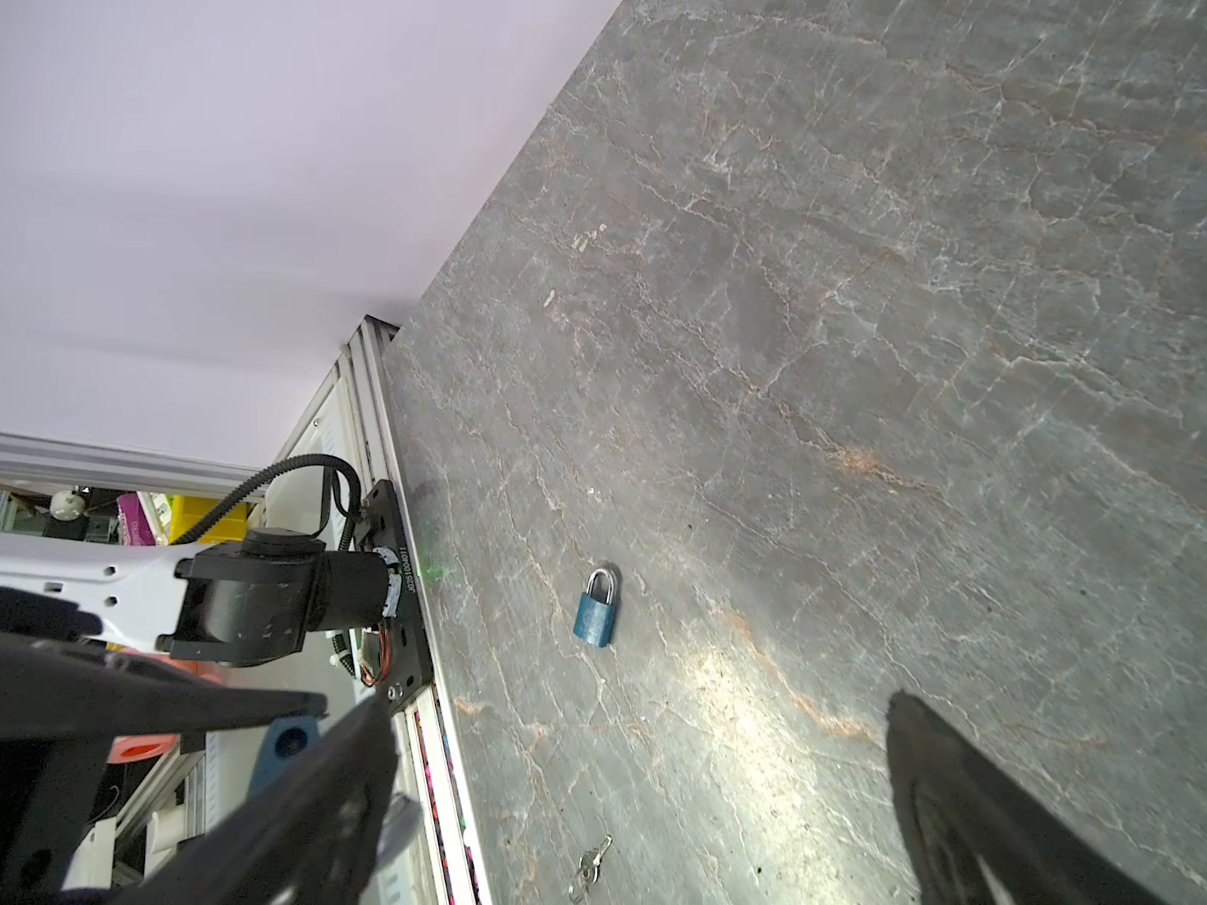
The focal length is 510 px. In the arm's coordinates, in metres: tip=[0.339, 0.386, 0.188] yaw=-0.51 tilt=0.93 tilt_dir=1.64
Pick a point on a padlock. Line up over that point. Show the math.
Padlock: pixel (597, 611)
Spot straight below the gripper: (863, 642)
Gap right in the image ≈ -0.153 m
Gap up in the image ≈ 0.009 m
Image right, in the arm's axes = (cos(yaw), sin(yaw)) = (cos(-0.51), sin(-0.51)) = (0.873, -0.488)
Image up, in the arm's axes = (-sin(yaw), cos(yaw)) = (0.488, 0.873)
Move = gap right × image right + gap up × image up = -0.153 × (0.873, -0.488) + 0.009 × (0.488, 0.873) = (-0.129, 0.083) m
Target = tip + move = (0.339, 0.386) + (-0.129, 0.083) = (0.210, 0.469) m
Length of the move = √((-0.129)² + 0.083²) = 0.153 m
Lined up to begin with (within 0.02 m)? 0.153 ≥ 0.02, so no
